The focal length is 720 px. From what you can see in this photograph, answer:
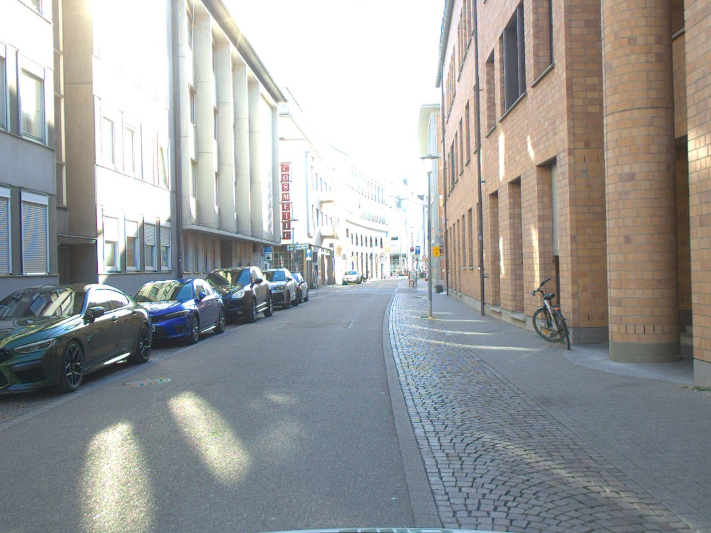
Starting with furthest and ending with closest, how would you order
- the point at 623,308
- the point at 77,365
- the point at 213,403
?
the point at 623,308 > the point at 77,365 > the point at 213,403

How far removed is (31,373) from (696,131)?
28.4ft

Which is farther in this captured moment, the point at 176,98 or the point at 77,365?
the point at 176,98

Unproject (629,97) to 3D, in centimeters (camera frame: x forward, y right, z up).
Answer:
(1050, 402, 237)

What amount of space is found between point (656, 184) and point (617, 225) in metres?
0.77

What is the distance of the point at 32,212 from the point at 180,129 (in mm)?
11479

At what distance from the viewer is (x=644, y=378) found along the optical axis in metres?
8.97

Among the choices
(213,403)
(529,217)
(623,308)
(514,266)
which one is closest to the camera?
(213,403)

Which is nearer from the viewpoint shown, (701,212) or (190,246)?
(701,212)

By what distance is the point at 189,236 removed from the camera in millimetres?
27568

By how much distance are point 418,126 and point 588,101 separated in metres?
52.4

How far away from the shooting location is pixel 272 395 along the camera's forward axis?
8.46m

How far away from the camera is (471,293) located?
2745 centimetres

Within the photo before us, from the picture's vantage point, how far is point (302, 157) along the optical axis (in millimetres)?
58143

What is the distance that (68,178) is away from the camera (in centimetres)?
1851

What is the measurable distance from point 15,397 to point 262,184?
31.5m

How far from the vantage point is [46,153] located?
15716mm

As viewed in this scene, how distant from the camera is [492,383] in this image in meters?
9.26

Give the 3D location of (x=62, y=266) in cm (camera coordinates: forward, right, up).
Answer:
(1828, -745, 0)

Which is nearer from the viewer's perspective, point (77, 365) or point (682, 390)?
point (682, 390)

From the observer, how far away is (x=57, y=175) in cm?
1624

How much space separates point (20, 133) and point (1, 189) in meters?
1.49

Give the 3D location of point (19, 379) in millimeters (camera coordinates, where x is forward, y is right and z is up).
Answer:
(8990, -4198, -1348)
